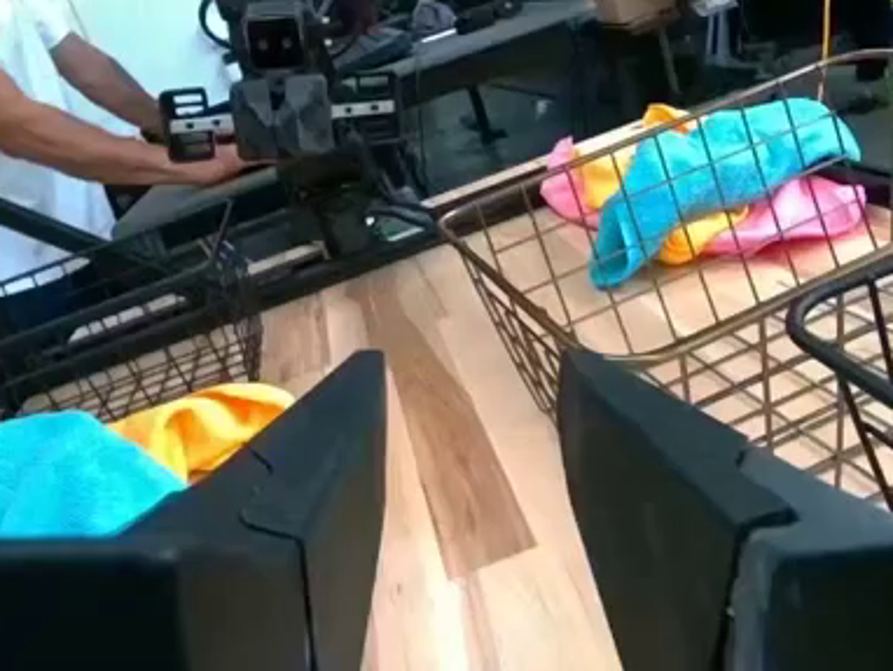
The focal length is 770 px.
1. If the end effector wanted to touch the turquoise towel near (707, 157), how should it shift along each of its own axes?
right: 18.2 centimeters, down: 6.4 centimeters, forward: 39.8 centimeters
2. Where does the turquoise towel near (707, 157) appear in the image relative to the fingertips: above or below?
above
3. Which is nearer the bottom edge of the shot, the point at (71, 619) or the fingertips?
the point at (71, 619)
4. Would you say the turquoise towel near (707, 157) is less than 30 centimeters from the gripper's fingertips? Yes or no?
no
